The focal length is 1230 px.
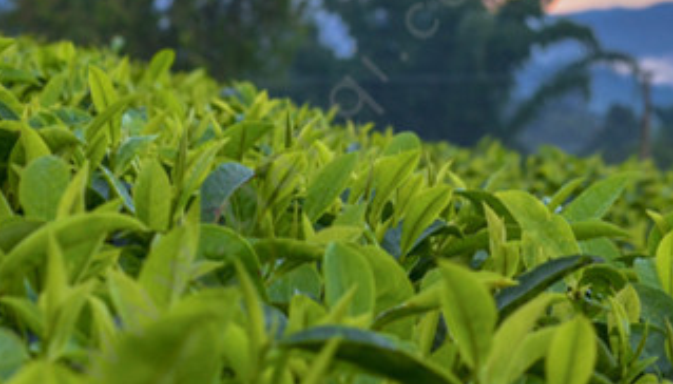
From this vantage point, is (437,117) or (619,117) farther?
(619,117)

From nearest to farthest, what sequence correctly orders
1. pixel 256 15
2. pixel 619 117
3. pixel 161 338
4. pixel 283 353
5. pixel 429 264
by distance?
pixel 161 338, pixel 283 353, pixel 429 264, pixel 256 15, pixel 619 117

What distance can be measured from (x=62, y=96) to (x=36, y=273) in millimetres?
1299

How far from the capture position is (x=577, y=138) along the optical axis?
5433cm

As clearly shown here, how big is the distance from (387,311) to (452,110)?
4210 centimetres

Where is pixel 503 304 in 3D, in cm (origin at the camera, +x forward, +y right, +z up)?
(136, 18, -12)

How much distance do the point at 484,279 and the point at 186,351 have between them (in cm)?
48

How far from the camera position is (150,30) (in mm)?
34303

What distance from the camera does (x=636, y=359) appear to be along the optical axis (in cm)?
142

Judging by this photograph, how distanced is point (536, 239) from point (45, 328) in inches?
30.3

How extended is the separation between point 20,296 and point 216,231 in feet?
0.77

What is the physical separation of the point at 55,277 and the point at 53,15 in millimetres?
33049

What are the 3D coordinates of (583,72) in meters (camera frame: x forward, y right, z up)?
(44.37, 8.73, 4.24)

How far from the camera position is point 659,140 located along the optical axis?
4137 cm

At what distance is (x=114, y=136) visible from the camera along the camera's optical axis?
71.4 inches

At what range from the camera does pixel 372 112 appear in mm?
35550

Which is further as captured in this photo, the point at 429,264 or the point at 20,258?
the point at 429,264

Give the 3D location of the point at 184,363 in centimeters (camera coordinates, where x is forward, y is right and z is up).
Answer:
(85, -11, -12)

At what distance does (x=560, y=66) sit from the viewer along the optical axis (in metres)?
46.1

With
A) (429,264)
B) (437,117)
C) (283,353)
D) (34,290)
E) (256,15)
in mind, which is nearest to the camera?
(283,353)

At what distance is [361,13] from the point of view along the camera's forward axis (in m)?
49.3

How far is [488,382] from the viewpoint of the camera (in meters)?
1.05

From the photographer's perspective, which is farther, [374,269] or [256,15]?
[256,15]
